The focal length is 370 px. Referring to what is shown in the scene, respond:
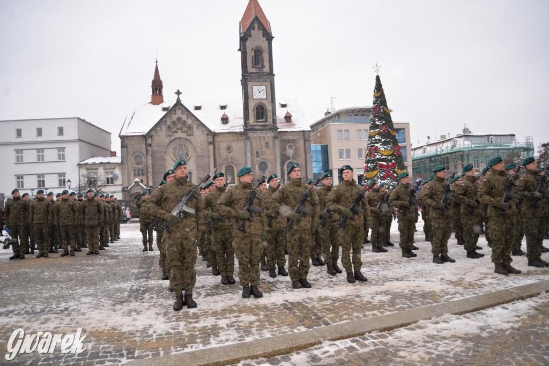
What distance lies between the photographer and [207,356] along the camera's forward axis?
12.1ft

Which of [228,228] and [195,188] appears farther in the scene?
[228,228]

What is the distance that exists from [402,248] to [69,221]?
1046 cm

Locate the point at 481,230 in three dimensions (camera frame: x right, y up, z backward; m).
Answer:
(6.61, -1.53, -11.72)

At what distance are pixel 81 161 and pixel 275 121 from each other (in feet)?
90.8

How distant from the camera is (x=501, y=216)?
6789 millimetres

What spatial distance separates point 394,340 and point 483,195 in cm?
420

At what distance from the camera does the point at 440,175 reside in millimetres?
8727

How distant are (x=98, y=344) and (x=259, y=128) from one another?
4248cm

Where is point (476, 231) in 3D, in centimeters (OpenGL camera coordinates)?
(491, -118, -888)

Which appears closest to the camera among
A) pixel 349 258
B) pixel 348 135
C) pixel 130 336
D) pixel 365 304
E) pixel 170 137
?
pixel 130 336

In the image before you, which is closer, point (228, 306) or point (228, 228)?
point (228, 306)

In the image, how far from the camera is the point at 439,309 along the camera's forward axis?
15.9ft

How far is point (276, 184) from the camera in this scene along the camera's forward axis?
8797 millimetres

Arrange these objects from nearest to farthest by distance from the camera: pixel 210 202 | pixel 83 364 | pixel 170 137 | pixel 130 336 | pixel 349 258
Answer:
pixel 83 364 → pixel 130 336 → pixel 349 258 → pixel 210 202 → pixel 170 137

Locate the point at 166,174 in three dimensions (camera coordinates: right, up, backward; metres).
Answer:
(-2.28, 0.18, -7.72)

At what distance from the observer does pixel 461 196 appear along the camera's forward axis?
889 centimetres

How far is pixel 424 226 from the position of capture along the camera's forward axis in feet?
39.8

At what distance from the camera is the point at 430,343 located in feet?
12.9

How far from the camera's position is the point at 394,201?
32.0 feet

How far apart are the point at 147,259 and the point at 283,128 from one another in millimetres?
38624

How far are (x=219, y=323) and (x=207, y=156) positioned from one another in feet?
139

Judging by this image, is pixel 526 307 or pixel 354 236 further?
pixel 354 236
